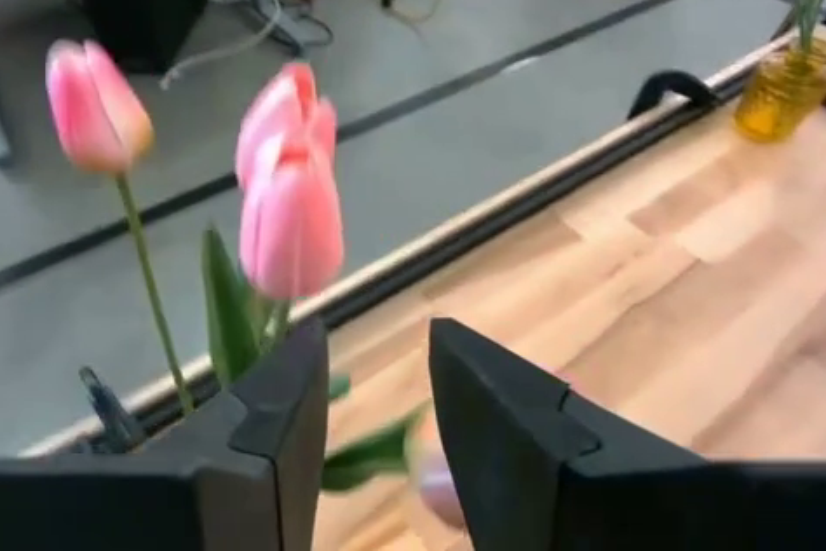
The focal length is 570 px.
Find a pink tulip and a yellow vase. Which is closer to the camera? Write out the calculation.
Pink tulip: at (105, 131), depth: about 20.1 cm
Yellow vase: at (795, 81), depth: about 58.3 cm
Comparison: 20.1 < 58.3
Closer: pink tulip
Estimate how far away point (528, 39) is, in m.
2.314
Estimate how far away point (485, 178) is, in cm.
179.9
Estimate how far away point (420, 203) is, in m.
1.743
